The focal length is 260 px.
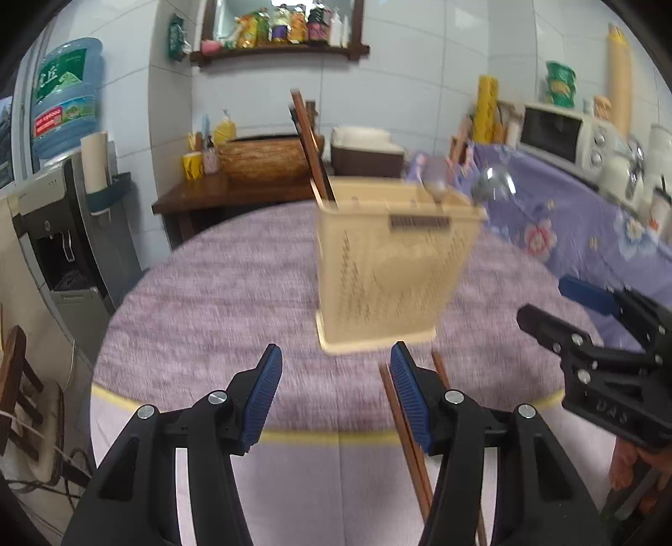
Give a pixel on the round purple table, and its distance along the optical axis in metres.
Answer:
[210, 294], 0.318 metres

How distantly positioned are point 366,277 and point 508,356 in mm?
212

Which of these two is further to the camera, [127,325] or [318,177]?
[127,325]

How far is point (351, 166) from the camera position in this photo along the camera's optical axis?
704 millimetres

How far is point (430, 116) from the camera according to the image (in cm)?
103.3

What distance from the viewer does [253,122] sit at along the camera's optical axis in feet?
3.09

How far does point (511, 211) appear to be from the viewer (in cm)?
78.4

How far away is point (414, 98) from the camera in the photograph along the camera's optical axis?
972 mm

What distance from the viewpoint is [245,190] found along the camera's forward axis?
711 millimetres

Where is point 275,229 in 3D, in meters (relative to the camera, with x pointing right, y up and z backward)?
(-0.117, 0.101, -0.479)

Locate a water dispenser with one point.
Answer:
(63, 210)

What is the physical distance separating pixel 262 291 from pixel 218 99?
1.05 m

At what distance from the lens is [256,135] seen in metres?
0.97

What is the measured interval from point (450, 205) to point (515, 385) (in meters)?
0.21

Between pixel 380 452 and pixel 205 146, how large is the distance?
1187 millimetres

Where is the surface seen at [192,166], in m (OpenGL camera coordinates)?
(-0.578, 0.461, -0.843)

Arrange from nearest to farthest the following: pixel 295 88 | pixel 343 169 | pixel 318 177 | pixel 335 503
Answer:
pixel 335 503 < pixel 318 177 < pixel 343 169 < pixel 295 88

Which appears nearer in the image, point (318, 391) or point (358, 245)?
point (358, 245)

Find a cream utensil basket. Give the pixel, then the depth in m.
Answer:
[391,261], 0.197 m

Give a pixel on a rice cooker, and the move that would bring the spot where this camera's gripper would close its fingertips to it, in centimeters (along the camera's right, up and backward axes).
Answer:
[366, 151], offset (8.3, 40.2, -53.0)

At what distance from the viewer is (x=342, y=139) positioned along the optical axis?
66.4cm
